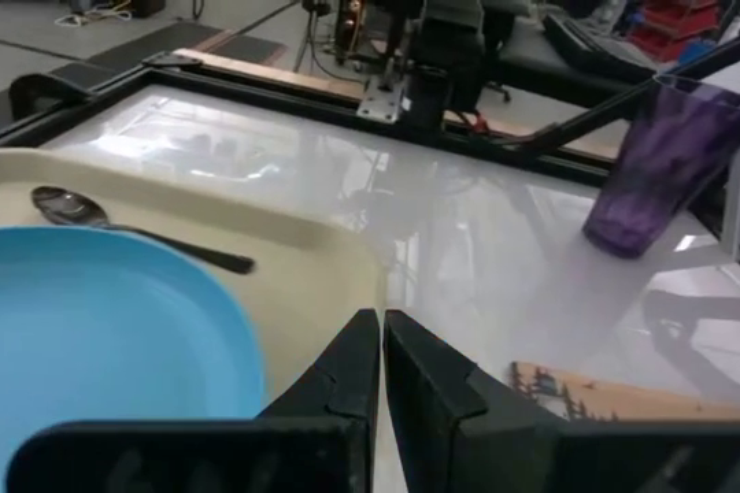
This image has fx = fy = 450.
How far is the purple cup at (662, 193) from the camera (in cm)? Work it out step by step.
Real size ≈ 16.9 cm
Edges: (629, 258), (716, 88)
Apparent size = √((716 − 629)² + (258 − 88)²) = 191 px
Distance from the camera = focal length × real size ÷ apparent size = 450 × 16.9 ÷ 191 = 39.8 cm
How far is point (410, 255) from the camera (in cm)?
39.2
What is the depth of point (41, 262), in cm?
29.1
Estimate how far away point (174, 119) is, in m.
0.518
